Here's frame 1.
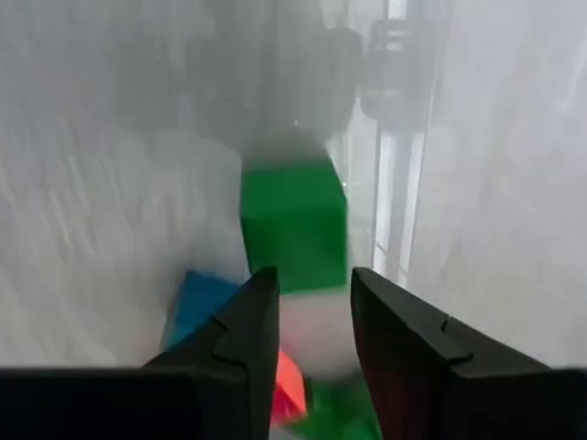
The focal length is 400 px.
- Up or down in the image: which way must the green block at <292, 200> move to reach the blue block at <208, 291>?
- Down.
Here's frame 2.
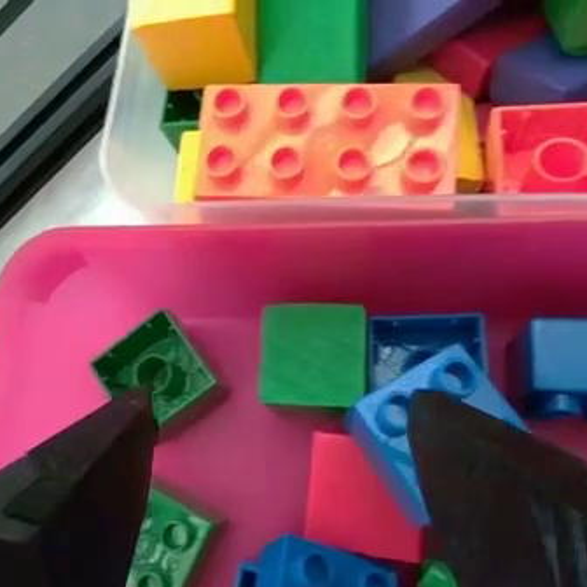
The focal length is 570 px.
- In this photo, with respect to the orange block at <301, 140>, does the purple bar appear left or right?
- Right.
